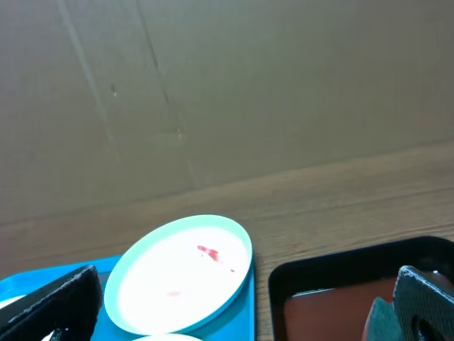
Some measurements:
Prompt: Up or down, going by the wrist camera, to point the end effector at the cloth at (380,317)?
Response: down

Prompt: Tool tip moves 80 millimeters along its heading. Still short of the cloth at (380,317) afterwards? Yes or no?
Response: yes

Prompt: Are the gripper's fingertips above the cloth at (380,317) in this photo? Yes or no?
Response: yes

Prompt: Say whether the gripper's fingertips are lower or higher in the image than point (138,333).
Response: higher

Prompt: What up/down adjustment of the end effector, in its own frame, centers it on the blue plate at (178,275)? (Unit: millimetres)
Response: down 216 millimeters

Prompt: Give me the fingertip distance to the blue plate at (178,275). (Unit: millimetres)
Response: 328 millimeters

